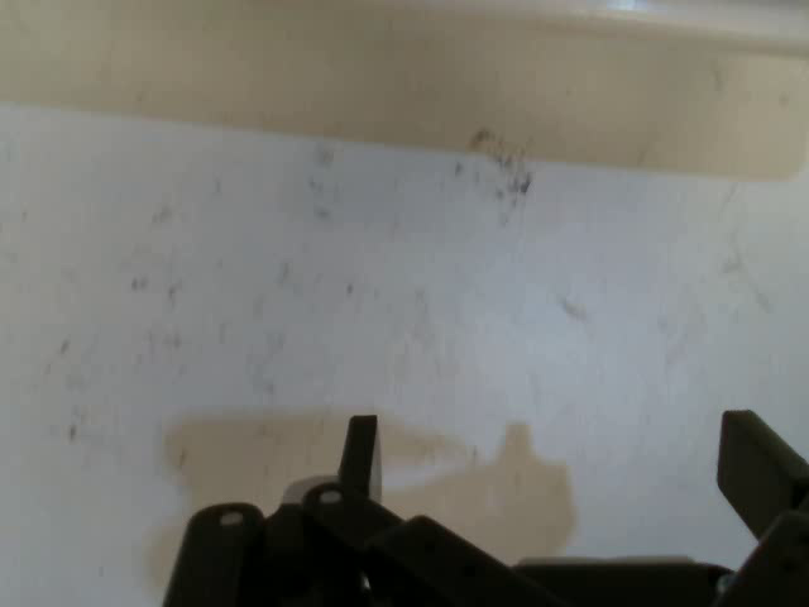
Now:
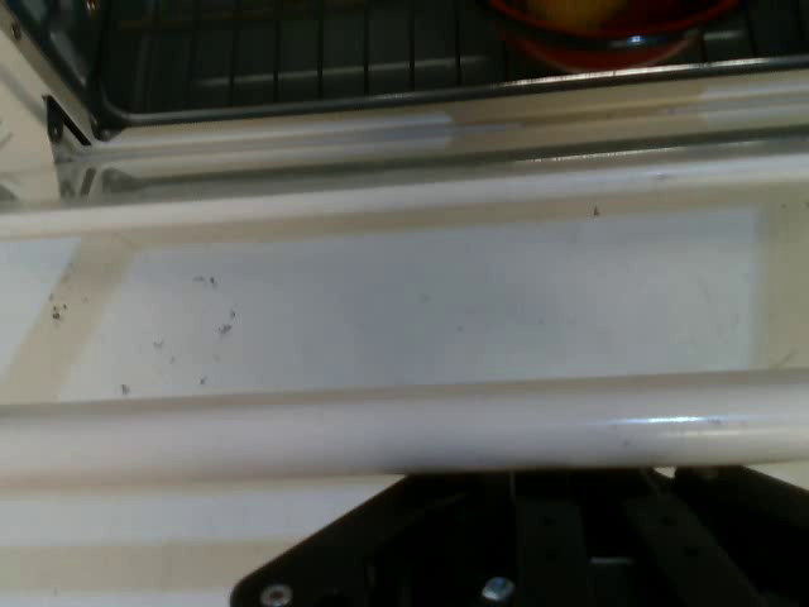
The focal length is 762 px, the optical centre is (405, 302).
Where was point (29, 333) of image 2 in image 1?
out of view
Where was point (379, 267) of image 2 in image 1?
out of view
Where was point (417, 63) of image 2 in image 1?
out of view
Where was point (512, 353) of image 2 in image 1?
out of view
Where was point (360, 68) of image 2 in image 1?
out of view
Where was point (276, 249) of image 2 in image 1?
out of view
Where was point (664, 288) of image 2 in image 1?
out of view
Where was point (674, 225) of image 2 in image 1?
out of view
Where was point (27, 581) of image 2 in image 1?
out of view
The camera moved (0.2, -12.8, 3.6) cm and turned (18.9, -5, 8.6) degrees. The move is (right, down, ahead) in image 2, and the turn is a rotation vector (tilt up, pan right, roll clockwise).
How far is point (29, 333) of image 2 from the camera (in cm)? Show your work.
Match in image 1: out of view, so can't triangulate
Depth by eye ≈ 41.0 cm
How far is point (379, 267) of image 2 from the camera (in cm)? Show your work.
Match in image 1: out of view, so can't triangulate
Depth by eye ≈ 40.0 cm
